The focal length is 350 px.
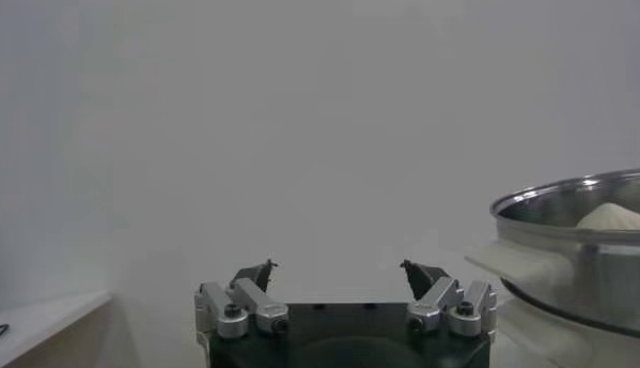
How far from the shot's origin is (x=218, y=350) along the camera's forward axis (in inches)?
5.39

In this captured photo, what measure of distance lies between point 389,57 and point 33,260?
0.732 metres

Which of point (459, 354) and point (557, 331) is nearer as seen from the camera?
point (459, 354)

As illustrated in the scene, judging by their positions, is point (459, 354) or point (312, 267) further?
point (312, 267)

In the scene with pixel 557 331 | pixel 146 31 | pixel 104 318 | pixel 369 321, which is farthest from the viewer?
pixel 104 318

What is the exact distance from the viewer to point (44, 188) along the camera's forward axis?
0.617m

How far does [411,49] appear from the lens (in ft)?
1.946

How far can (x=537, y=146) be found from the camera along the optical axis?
61.2 cm

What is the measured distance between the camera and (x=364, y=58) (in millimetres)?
595

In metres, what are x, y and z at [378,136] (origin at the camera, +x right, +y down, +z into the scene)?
(0.102, -0.082, 0.610)

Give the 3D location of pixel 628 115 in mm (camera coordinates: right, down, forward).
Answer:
(534, -119, 602)

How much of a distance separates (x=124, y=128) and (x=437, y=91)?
21.38 inches

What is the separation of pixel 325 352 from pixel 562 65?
67.2 centimetres

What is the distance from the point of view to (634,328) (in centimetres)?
23.7

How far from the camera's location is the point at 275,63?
1.953ft

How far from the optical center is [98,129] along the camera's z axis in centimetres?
60.6

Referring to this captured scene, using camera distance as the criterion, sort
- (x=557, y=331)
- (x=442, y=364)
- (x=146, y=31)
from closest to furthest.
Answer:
(x=442, y=364)
(x=557, y=331)
(x=146, y=31)

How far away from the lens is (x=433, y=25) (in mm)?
589

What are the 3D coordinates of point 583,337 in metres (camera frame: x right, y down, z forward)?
(0.201, 0.117, 0.264)

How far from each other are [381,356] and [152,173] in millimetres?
586

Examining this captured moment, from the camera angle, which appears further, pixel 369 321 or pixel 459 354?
pixel 369 321

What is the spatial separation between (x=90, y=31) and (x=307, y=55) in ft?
1.199

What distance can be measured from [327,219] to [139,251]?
1.134 ft
